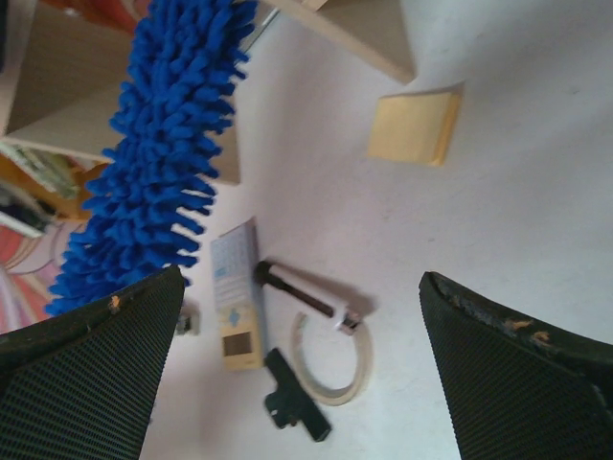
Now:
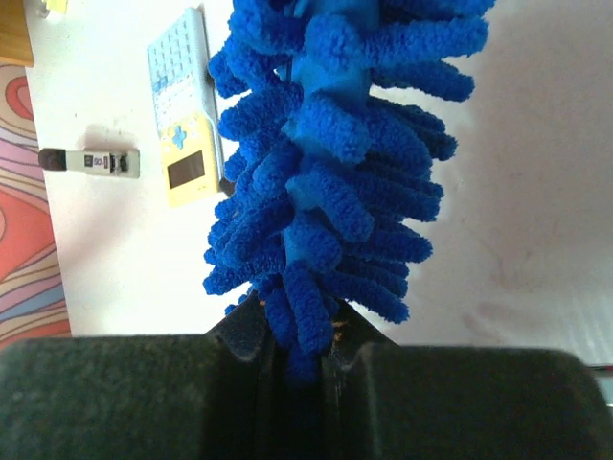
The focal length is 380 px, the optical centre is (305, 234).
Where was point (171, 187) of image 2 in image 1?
[225, 355]
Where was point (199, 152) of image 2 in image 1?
[248, 333]
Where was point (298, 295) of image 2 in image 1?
moved
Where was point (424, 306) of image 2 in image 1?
out of view
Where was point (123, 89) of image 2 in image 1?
hidden
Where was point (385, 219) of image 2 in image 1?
moved
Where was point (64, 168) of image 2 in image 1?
hidden
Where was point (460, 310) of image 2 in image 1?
out of view
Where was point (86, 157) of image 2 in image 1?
hidden
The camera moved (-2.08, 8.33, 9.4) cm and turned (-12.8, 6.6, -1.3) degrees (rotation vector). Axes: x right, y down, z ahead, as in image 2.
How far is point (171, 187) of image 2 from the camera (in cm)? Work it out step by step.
In image 1: (225, 355)
Lens distortion: small
With the camera's turn undone = (225, 355) rotated by (12.8, -6.6, 1.3) degrees = (181, 266)
Disparity in y = 266 − 187 = 79 px
Pixels from centre = 266 − 234 = 32 px
Depth = (focal length × move down − pixels from centre × move ahead) ÷ disparity = (380 × 8.33 − 32 × 9.4) ÷ 79 = (3165.4 − 300.8) ÷ 79 = 2864.6 ÷ 79 = 36.3 cm
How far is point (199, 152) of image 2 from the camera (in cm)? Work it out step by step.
In image 1: (248, 333)
Lens distortion: small
With the camera's turn undone = (248, 333) rotated by (12.8, -6.6, 1.3) degrees = (203, 245)
Disparity in y = 245 − 152 = 93 px
Pixels from centre = 245 − 234 = 11 px
Depth = (focal length × move down − pixels from centre × move ahead) ÷ disparity = (380 × 8.33 − 11 × 9.4) ÷ 93 = (3165.4 − 103.4) ÷ 93 = 3062 ÷ 93 = 32.9 cm
